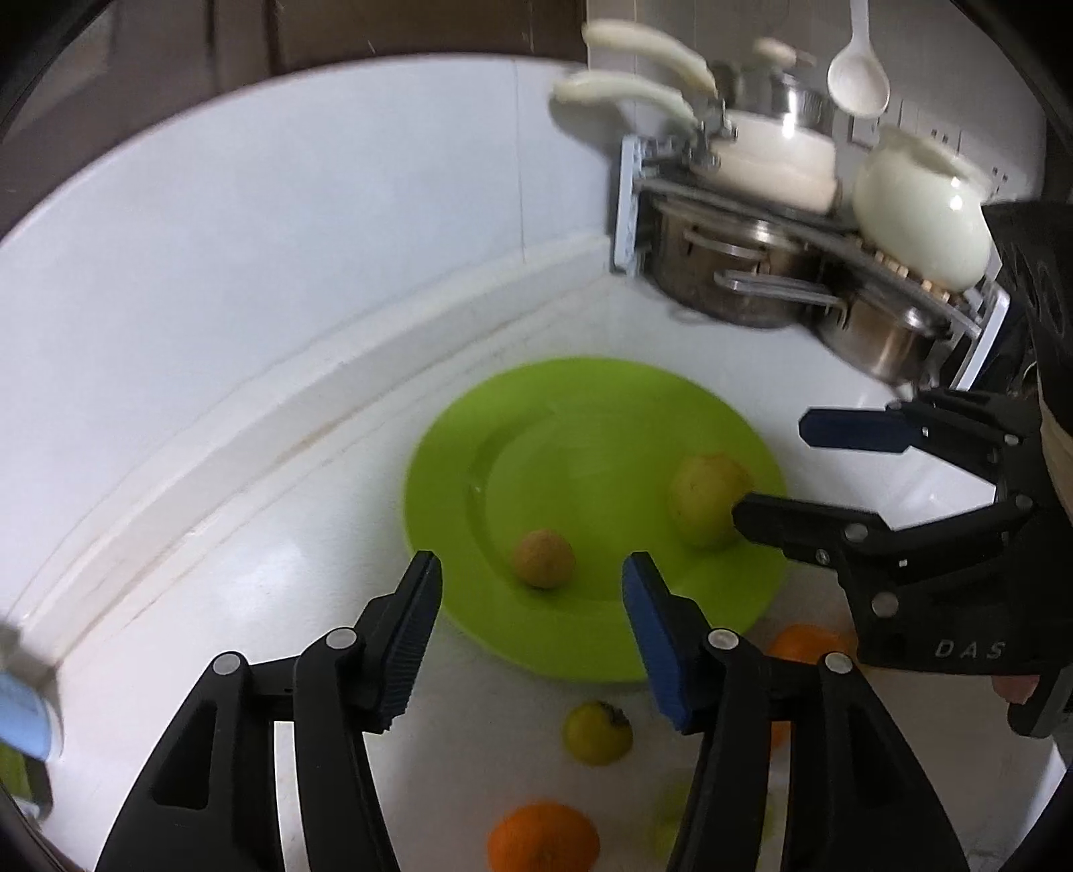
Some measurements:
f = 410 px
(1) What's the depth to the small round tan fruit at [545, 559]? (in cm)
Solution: 18.1
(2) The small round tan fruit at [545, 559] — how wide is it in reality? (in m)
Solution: 0.030
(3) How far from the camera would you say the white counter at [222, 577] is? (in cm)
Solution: 19.6
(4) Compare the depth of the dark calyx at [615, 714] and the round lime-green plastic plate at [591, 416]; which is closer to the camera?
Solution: dark calyx
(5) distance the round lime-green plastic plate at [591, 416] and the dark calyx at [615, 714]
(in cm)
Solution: 18.7
